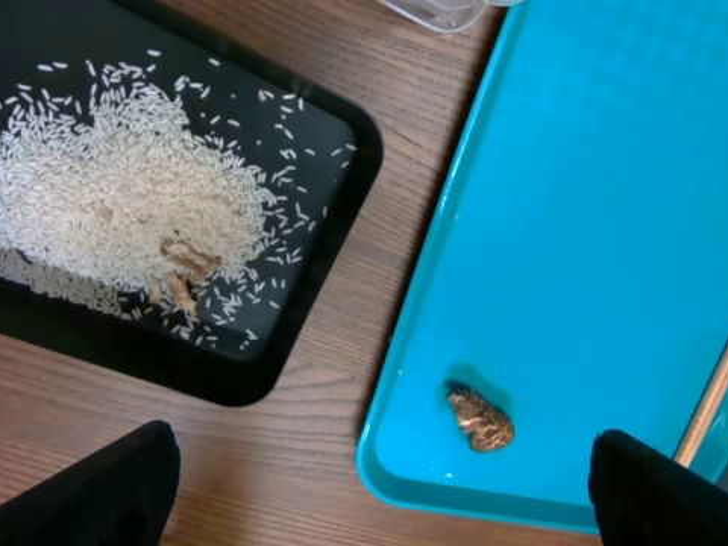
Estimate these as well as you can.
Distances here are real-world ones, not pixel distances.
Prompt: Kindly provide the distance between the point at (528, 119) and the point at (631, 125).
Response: 2.7 inches

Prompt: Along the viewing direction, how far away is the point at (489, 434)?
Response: 13.0 inches

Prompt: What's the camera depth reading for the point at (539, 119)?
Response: 11.6 inches

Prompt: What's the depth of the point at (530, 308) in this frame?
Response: 13.2 inches

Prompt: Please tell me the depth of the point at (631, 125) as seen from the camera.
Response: 11.9 inches

